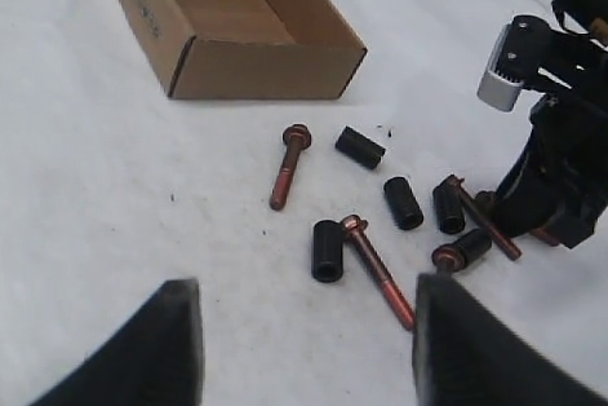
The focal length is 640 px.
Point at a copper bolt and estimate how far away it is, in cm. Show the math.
Location: (502, 241)
Endpoints: (448, 176), (516, 259)
Span in pixels = sqrt((516 - 448)**2 + (259 - 176)**2) = 107 px
True span ~ 7.1 cm
Depth = focal length * true span / span in pixels = 640 * 7.1 / 107 = 42.5 cm
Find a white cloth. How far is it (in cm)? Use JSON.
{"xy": [56, 189], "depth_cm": 32.1}
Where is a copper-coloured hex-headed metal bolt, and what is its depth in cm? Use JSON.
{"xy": [296, 136], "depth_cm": 42.1}
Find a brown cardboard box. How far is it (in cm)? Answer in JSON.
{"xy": [230, 21], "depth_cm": 51.3}
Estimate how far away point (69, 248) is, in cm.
29.9
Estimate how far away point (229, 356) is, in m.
0.293
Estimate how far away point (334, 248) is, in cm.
35.6
